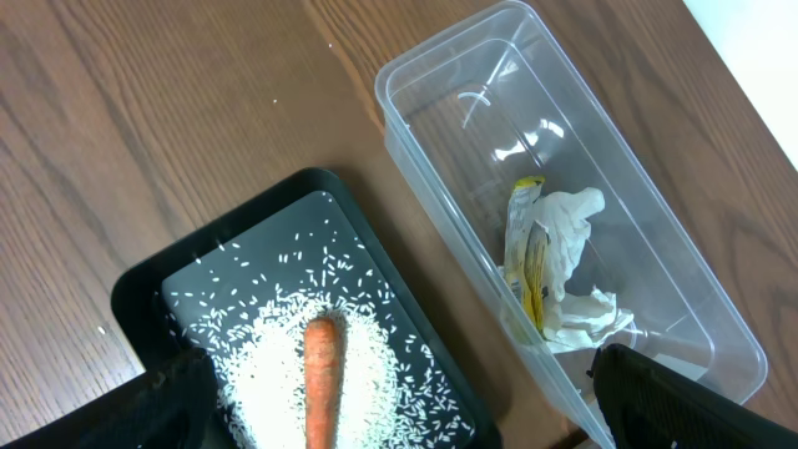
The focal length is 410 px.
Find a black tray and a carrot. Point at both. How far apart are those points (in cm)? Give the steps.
Black tray: at (151, 318), depth: about 31.8 cm
Carrot: at (322, 353), depth: about 31.1 cm
Gap across the image: about 13.9 cm
Depth gap = 31.8 - 31.1 = 0.7 cm
Distance = sqrt(gap across the image^2 + depth gap^2) = sqrt(13.9^2 + 0.7^2) = 13.9 cm
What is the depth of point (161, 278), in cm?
32.2
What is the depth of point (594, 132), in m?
0.30
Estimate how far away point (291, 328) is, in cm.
33.2
